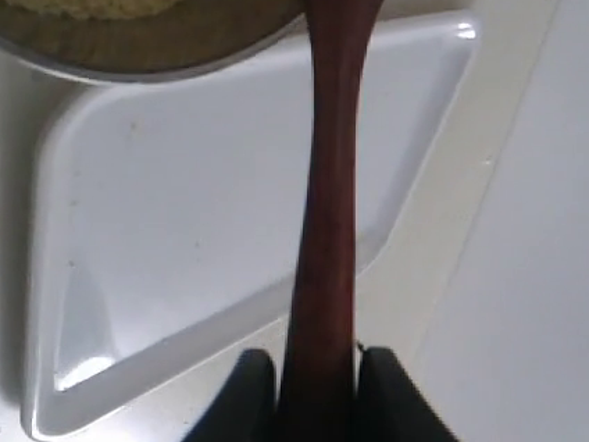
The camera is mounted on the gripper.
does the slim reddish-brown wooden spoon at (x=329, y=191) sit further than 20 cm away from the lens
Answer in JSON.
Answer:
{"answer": false}
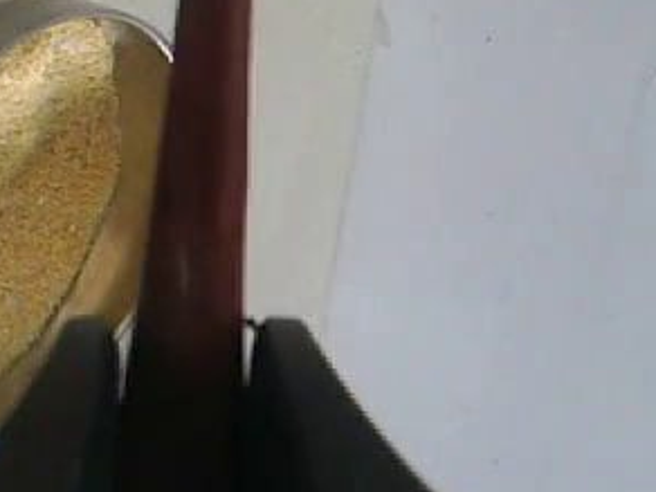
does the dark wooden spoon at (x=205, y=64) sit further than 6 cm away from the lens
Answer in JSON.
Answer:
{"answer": true}
